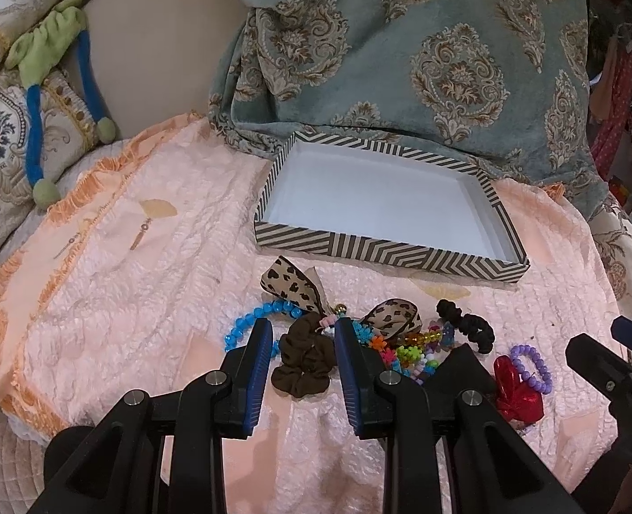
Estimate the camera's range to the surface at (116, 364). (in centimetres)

17.7cm

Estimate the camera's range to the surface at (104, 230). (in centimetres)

28.7cm

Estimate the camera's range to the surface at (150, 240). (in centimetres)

29.0cm

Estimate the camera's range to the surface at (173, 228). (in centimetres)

30.7cm

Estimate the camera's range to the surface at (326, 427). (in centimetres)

17.4cm

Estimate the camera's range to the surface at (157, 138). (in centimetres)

44.8cm

